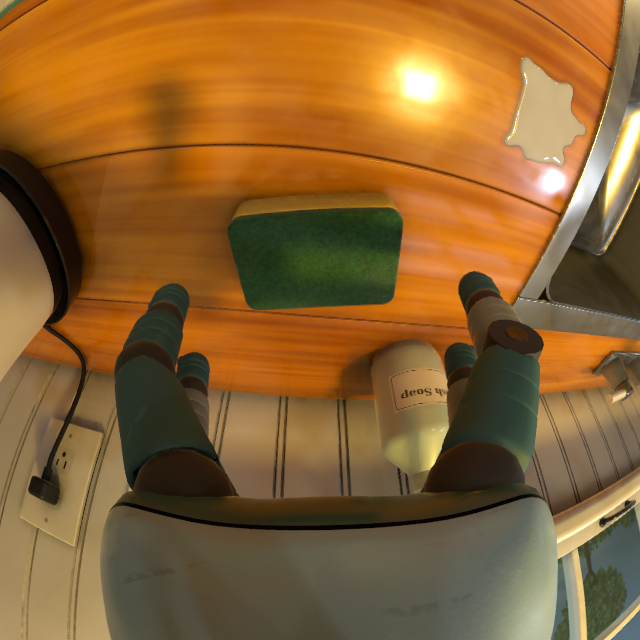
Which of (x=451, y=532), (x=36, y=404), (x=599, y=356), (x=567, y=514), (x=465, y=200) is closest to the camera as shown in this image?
(x=451, y=532)

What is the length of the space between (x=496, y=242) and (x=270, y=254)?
161 millimetres

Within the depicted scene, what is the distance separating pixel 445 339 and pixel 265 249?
0.19 m

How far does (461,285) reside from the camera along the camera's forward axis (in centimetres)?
11.3

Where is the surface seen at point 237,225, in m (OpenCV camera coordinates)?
(-0.043, -0.050, 0.145)

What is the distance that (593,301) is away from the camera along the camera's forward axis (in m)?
0.24

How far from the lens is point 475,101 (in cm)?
11.9

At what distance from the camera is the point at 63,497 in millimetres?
181

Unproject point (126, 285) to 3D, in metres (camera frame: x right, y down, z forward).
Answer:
(-0.162, -0.029, 0.209)

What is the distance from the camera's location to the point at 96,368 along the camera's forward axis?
0.971 ft

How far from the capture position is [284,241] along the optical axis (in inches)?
6.02

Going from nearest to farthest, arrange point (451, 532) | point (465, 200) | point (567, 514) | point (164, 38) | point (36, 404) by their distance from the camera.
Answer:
point (451, 532) → point (164, 38) → point (465, 200) → point (567, 514) → point (36, 404)

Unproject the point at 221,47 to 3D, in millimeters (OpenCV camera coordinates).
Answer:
(-51, -141, 100)

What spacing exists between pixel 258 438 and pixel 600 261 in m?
0.65

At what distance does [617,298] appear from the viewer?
273mm

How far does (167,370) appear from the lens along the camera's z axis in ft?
0.22

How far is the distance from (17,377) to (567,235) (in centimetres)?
66.3

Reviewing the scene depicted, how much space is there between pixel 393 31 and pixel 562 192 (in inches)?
6.31

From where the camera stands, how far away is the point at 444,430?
193 mm

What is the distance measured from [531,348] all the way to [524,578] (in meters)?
0.06

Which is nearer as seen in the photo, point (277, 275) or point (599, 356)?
point (277, 275)

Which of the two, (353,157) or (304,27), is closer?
(304,27)

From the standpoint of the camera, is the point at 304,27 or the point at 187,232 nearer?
the point at 304,27
